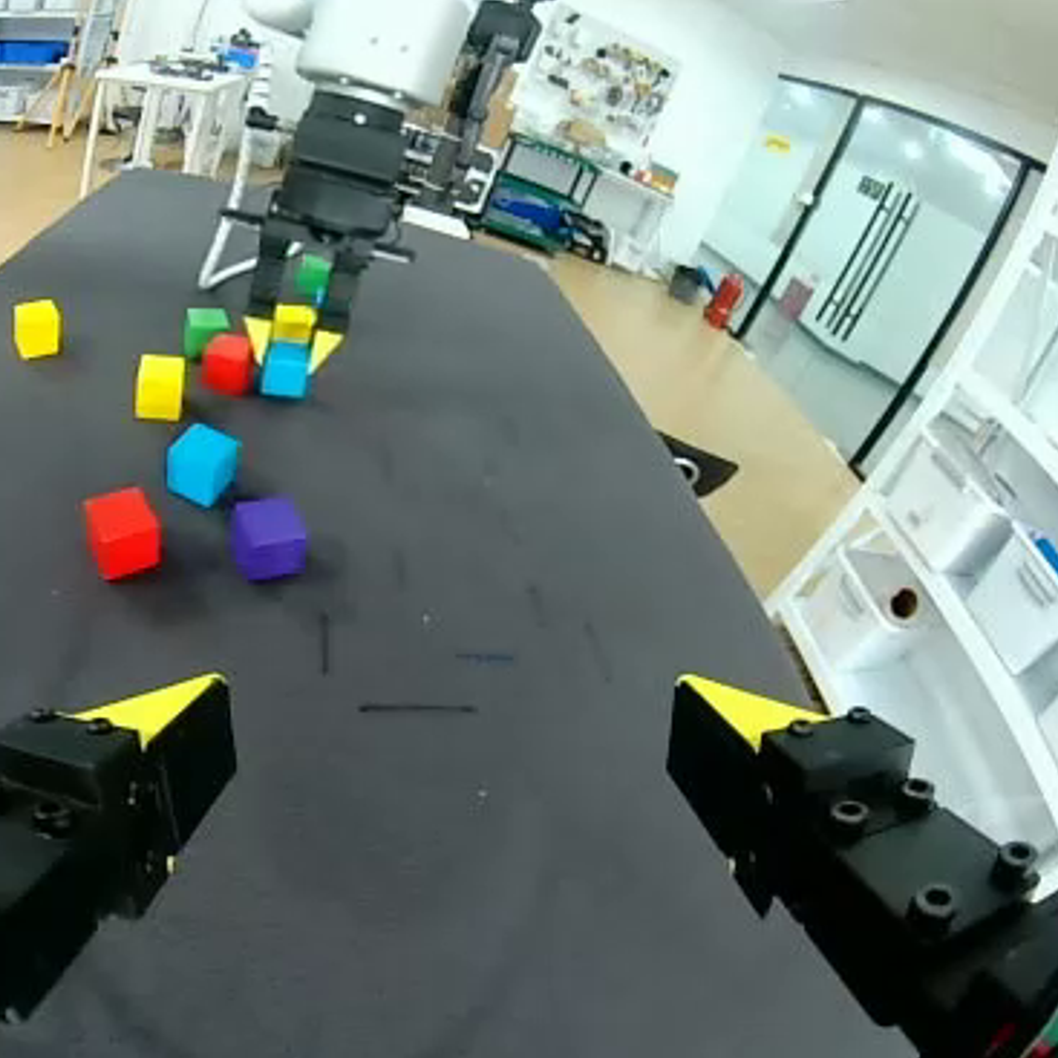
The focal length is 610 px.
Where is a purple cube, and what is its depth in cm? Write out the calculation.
Location: (266, 529)
Endpoints: (269, 500), (269, 578)
Apparent size = 578 - 500 = 78 px
Real size ≈ 3.9 cm
Depth = focal length × real size / apparent size = 610 × 3.9 / 78 = 30.5 cm
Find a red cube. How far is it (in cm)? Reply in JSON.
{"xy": [119, 520], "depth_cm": 25.3}
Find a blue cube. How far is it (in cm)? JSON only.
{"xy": [203, 462], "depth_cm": 30.8}
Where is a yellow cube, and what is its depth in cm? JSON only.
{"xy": [36, 318], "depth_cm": 34.5}
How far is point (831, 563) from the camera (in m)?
1.463
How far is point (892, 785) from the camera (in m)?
0.060
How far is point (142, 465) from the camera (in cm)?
32.4
